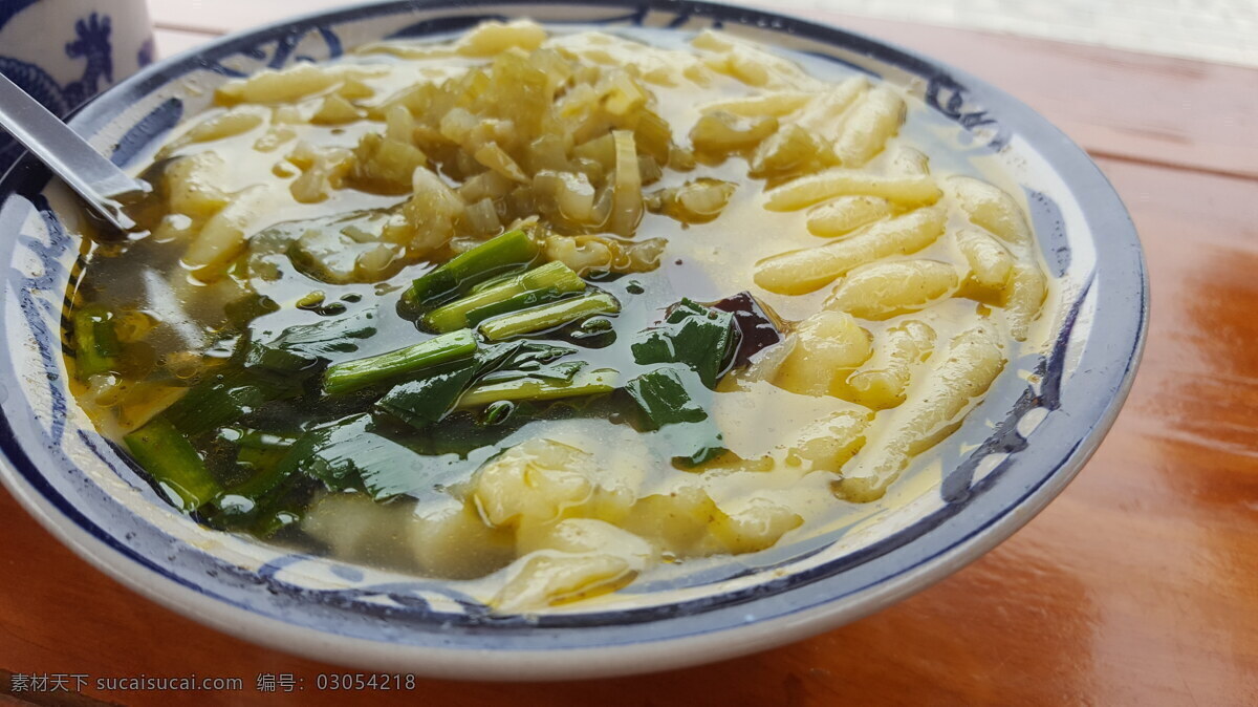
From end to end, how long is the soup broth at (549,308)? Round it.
17 cm
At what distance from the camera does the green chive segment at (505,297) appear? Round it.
23 cm
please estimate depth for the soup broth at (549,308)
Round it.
23 cm
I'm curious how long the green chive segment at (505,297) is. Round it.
3 cm
